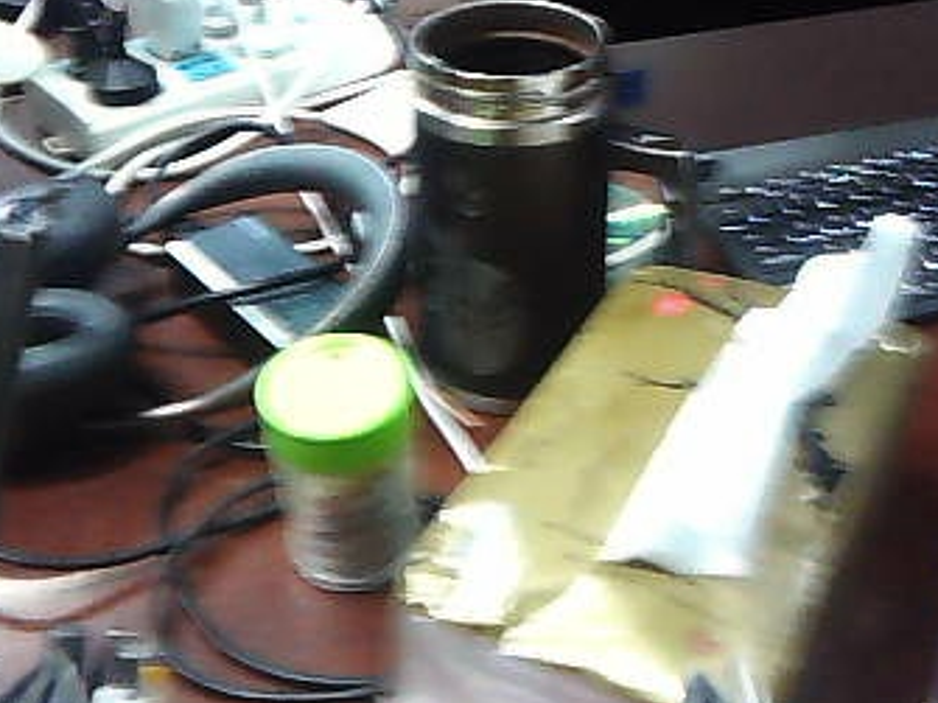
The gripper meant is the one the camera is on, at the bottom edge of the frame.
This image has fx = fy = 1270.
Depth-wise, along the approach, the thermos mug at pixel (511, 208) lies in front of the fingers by 0.347 m.
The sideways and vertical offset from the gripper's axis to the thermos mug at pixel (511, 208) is 0.010 m to the right and 0.173 m down.
